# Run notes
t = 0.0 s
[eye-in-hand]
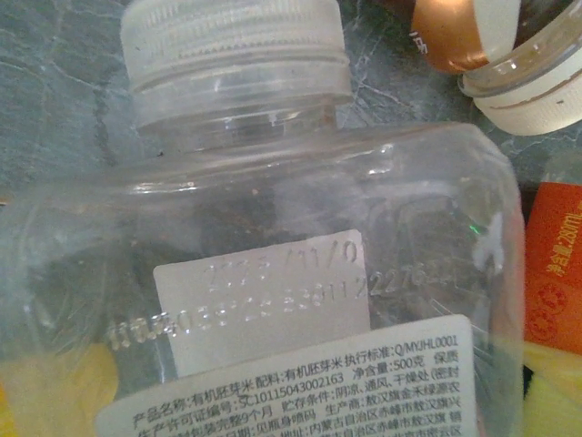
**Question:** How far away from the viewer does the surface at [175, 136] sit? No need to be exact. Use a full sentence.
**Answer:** The estimated depth of the surface at [175, 136] from the camera is 7 cm.

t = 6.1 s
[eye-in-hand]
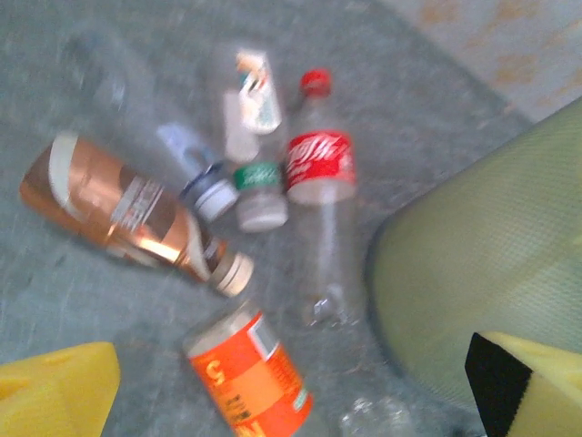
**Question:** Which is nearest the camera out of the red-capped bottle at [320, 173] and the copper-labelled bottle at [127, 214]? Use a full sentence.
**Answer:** When the red-capped bottle at [320, 173] and the copper-labelled bottle at [127, 214] are compared by distance to the camera, the closer is the copper-labelled bottle.

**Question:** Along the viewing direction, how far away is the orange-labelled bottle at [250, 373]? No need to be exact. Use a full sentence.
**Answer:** In camera coordinates, the orange-labelled bottle at [250, 373] has a depth of 23 cm.

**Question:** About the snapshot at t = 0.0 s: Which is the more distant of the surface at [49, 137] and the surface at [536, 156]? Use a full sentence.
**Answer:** Measured from the camera, the farther of the surface at [49, 137] and the surface at [536, 156] is the surface at [536, 156].

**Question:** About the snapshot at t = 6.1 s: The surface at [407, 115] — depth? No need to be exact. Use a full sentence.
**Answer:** Looking through the camera, the surface at [407, 115] is about 45 cm away.

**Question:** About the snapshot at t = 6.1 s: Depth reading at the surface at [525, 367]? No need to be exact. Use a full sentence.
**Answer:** The surface at [525, 367] is at a depth of 7 cm.

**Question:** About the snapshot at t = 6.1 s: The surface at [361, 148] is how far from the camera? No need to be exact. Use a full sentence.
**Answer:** The distance from the camera to the surface at [361, 148] is 40 cm.

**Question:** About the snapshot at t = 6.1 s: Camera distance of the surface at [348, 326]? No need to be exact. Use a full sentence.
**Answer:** The depth of the surface at [348, 326] is 33 cm.

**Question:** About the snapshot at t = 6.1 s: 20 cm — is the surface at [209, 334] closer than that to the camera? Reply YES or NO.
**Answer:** NO

